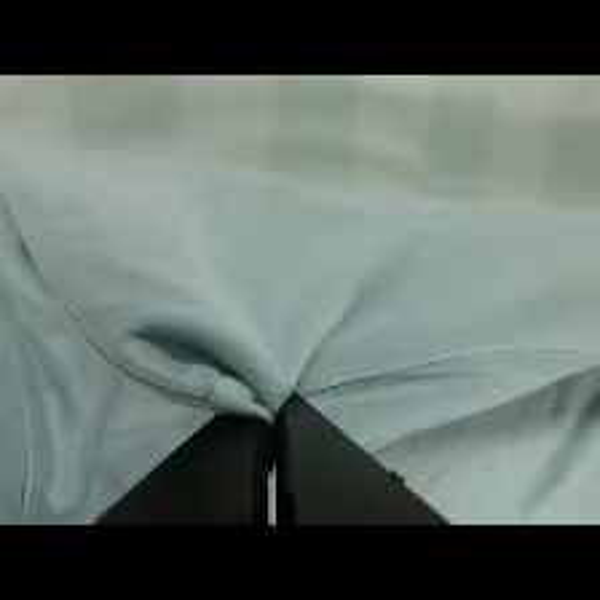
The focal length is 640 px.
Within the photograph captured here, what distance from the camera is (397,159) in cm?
29.5

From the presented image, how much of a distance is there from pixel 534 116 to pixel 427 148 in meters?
0.070

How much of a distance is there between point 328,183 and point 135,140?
0.085m

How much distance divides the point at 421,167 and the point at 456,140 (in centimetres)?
2.5

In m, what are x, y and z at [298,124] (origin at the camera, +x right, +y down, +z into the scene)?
(0.008, -0.078, 0.270)

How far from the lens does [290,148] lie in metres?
0.269

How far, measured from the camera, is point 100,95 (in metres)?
0.233

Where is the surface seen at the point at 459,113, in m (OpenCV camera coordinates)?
(0.086, -0.094, 0.308)

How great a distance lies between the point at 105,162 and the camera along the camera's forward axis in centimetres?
23.8

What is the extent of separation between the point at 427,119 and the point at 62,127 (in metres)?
0.164

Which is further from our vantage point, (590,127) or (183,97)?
(590,127)

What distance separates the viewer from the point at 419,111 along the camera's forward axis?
0.298m

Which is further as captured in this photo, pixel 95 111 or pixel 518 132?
pixel 518 132

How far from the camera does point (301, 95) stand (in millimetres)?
271

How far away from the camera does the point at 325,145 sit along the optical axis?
27.7 centimetres

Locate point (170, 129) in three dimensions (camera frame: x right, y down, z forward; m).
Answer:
(-0.042, -0.069, 0.246)

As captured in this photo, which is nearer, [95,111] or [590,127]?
[95,111]

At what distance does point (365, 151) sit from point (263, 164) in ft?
0.166

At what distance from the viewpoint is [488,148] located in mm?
318

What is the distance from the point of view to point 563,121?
1.111 ft

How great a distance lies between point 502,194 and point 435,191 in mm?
42
